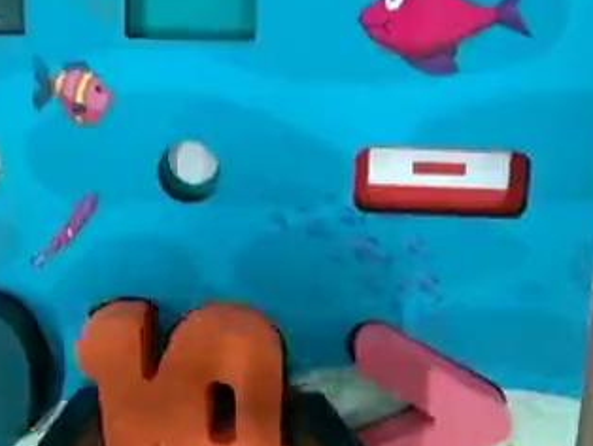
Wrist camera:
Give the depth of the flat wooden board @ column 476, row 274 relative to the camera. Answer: ~14.8cm
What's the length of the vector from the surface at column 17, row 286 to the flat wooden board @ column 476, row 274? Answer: ~9.3cm
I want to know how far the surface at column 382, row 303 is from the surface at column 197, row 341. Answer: ~3.8cm
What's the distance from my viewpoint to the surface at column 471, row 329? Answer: ~15.2cm
